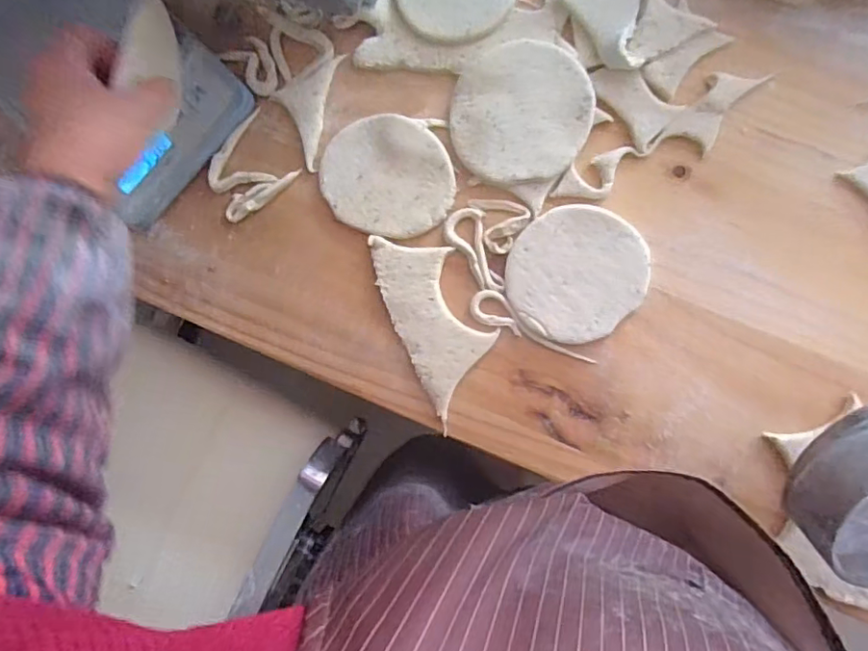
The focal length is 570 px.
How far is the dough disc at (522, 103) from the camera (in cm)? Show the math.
Edges: (449, 109), (595, 108)
True size ≈ 11.6 cm
Apparent size = sqrt((595 - 449)^2 + (109 - 108)^2) = 146 px
Distance from the camera = focal length * true size / apparent size = 570 * 11.6 / 146 = 45.3 cm
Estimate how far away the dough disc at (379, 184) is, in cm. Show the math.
Edges: (318, 176), (455, 176)
True size ≈ 11.4 cm
Apparent size = 455 - 318 = 137 px
Distance from the camera = focal length * true size / apparent size = 570 * 11.4 / 137 = 47.4 cm
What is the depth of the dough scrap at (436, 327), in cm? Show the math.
Edges: (370, 236), (450, 403)
True size ≈ 15.4 cm
Apparent size = sqrt((450 - 370)^2 + (403 - 236)^2) = 185 px
Distance from the camera = focal length * true size / apparent size = 570 * 15.4 / 185 = 47.4 cm
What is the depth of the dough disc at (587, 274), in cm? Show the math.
Edges: (504, 274), (651, 274)
True size ≈ 11.8 cm
Apparent size = 651 - 504 = 147 px
Distance from the camera = focal length * true size / apparent size = 570 * 11.8 / 147 = 45.8 cm
